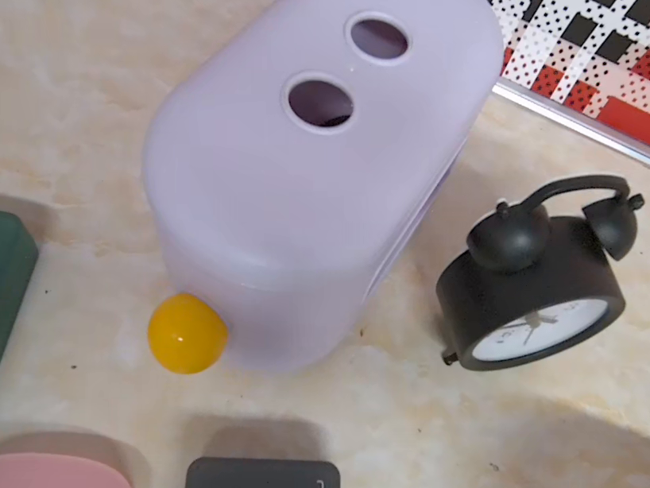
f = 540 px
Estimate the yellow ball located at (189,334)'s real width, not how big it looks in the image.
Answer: Roughly 1.2 inches
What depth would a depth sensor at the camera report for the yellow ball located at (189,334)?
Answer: Roughly 8.3 inches
